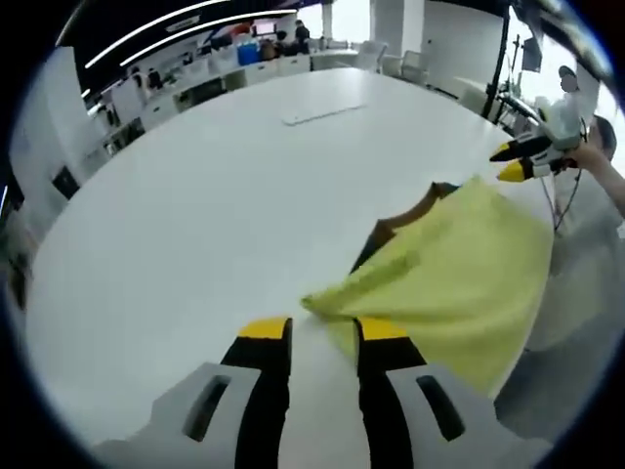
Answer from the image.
Q: What's the as-the-crow-flies distance from the surface at (315, 355) to the yellow garment at (459, 277)? I need it in metres. Roughly is fine.
A: 0.17 m.
Q: Please report the distance between the lens and the surface at (242, 75). I need it in metres. Roughly is fine.
A: 1.62 m.
Q: Determine whether the yellow garment at (459, 277) or the brown collar at (415, 211) is closer to the camera.
A: The yellow garment.
Q: Depth estimate for the surface at (315, 355), please. I need it in metres. Roughly is fine.
A: 0.16 m.
Q: Is the surface at (406, 272) farther from the camera than the white tabletop at (195, 206)? True or false?
A: False.
